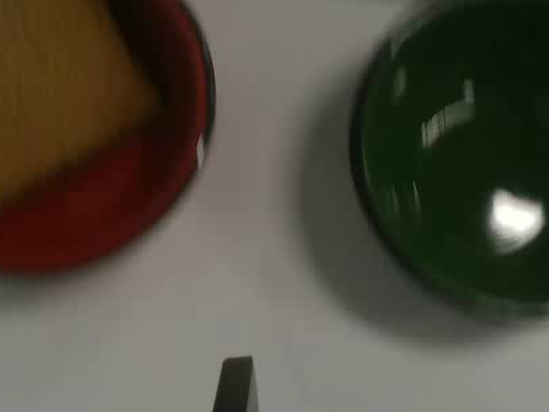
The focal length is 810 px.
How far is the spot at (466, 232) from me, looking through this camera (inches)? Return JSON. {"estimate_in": 15.2}
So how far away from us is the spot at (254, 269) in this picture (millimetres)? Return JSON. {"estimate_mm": 386}
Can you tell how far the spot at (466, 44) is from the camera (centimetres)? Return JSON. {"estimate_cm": 37.7}
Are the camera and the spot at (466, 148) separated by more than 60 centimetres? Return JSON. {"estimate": false}
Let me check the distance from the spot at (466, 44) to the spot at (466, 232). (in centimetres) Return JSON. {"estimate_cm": 8.7}
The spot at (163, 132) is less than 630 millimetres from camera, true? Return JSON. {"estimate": true}
